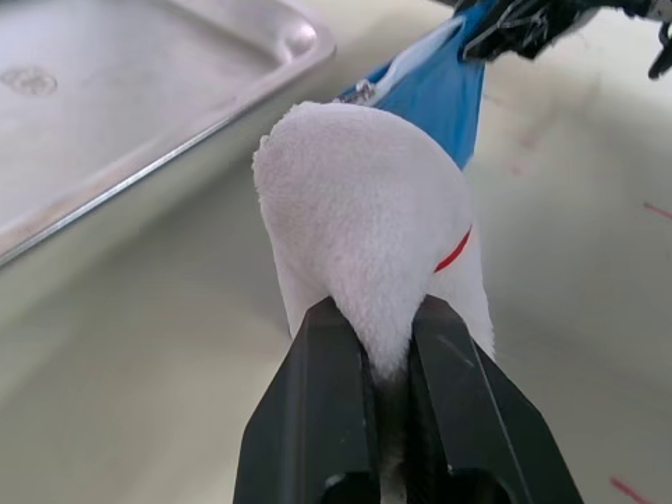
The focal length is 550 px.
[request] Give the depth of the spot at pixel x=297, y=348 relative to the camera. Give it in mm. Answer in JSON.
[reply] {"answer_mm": 70}
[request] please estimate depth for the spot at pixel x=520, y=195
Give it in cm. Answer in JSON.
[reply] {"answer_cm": 30.3}
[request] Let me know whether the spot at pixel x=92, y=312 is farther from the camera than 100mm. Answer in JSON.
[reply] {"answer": true}
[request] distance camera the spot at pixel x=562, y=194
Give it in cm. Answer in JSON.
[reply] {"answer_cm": 31.4}
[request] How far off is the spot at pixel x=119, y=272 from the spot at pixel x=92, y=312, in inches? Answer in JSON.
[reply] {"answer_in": 0.8}
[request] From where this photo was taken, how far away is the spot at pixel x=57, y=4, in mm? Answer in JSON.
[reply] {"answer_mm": 321}
